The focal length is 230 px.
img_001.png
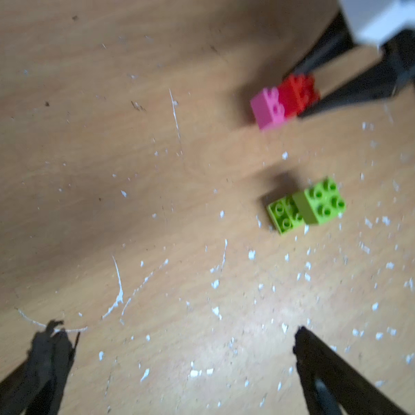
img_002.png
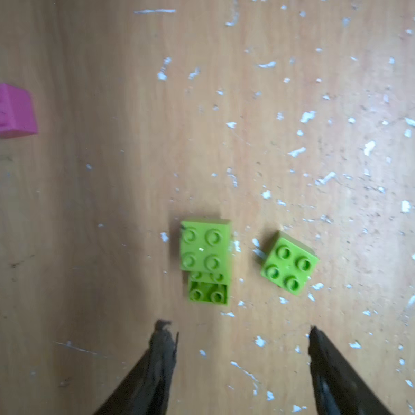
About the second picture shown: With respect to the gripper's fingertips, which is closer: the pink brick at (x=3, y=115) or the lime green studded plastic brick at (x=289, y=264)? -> The lime green studded plastic brick.
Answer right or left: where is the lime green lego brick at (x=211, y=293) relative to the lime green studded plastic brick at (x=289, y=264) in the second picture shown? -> Left.
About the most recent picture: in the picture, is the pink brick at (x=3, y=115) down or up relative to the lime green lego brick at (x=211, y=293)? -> Up.
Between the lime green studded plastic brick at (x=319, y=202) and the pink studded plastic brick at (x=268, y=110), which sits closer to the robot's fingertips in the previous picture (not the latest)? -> The lime green studded plastic brick.
